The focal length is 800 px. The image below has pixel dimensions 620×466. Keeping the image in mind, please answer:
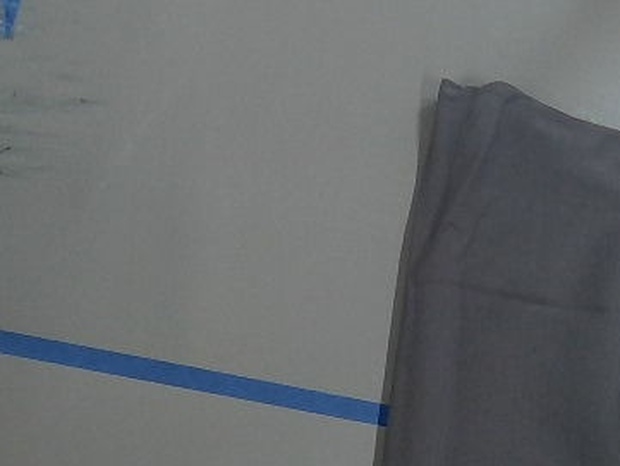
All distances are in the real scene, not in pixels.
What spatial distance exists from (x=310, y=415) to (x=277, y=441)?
0.74 inches

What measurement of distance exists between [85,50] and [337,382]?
203mm

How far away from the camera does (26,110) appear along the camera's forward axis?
391 millimetres

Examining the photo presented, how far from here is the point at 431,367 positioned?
36.8 centimetres

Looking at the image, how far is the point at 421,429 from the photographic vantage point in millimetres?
358

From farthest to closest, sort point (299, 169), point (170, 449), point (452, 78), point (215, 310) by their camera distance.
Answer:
point (452, 78) > point (299, 169) > point (215, 310) > point (170, 449)

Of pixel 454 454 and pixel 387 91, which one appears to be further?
pixel 387 91

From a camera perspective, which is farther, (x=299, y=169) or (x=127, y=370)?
(x=299, y=169)

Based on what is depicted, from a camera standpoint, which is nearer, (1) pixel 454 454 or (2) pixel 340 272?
(1) pixel 454 454

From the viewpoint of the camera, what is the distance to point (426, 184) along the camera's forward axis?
1.312 feet

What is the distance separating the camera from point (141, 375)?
1.163 feet

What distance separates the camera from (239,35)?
418 mm

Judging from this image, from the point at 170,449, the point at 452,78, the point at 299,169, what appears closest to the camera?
the point at 170,449

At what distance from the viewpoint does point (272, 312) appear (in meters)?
0.37

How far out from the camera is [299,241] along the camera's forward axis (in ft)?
1.26

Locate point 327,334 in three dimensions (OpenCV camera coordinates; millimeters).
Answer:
(8, 47, 370)

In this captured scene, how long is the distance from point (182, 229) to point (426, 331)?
0.12 metres

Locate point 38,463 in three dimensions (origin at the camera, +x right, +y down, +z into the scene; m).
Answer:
(-0.115, 0.098, 0.337)

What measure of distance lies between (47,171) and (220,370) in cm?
12.4

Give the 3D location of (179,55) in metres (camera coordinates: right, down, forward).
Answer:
(-0.065, -0.087, 0.410)

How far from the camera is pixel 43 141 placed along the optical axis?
0.39 metres

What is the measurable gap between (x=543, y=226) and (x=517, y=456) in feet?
0.38

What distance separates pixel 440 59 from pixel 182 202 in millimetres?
156
